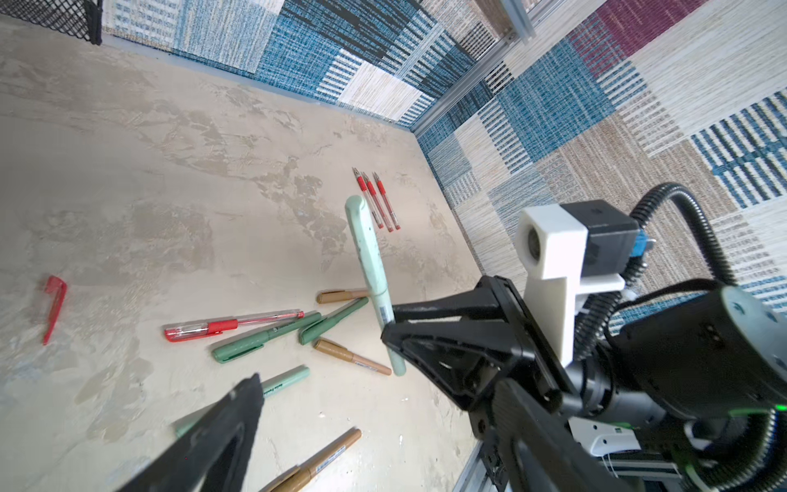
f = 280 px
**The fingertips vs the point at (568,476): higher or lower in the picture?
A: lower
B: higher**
B

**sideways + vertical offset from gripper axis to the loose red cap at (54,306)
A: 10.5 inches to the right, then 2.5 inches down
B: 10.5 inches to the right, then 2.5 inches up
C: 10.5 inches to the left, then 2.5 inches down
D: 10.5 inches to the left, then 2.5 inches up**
C

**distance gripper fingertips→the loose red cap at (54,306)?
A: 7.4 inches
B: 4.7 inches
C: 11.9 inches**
C

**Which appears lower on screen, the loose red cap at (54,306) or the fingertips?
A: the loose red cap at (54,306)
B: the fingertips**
B

